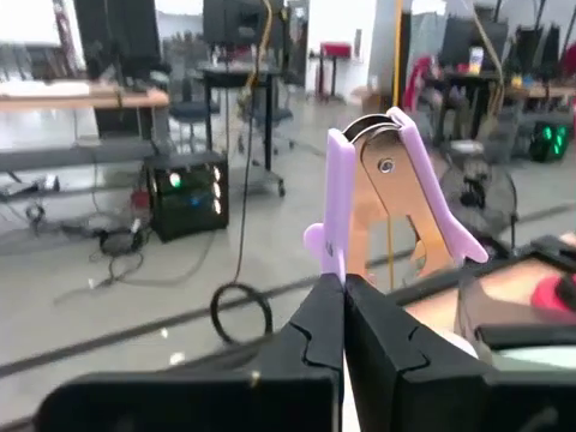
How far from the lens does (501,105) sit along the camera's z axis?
4.424 meters

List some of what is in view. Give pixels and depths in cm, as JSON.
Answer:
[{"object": "purple staple remover", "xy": [384, 193], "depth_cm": 12.0}]

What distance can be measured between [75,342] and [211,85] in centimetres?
201.8

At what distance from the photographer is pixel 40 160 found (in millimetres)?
2383

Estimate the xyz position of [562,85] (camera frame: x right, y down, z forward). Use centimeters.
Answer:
(335.0, -159.0, 458.5)

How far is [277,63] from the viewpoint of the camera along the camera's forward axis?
290.0 centimetres

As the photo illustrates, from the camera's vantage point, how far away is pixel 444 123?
487.0cm

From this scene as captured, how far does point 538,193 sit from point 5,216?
4492 millimetres

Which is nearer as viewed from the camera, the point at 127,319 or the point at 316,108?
the point at 127,319

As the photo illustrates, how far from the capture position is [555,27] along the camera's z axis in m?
4.338

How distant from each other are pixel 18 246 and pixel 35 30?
183.8 centimetres

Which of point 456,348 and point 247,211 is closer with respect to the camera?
point 456,348

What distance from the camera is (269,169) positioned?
12.402 feet

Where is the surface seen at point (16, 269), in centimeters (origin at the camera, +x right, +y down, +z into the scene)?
(-152.6, 30.1, 222.4)

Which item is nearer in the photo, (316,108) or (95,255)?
(95,255)

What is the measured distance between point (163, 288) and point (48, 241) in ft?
3.174

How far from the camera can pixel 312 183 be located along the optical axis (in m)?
3.783

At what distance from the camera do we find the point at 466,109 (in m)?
4.690
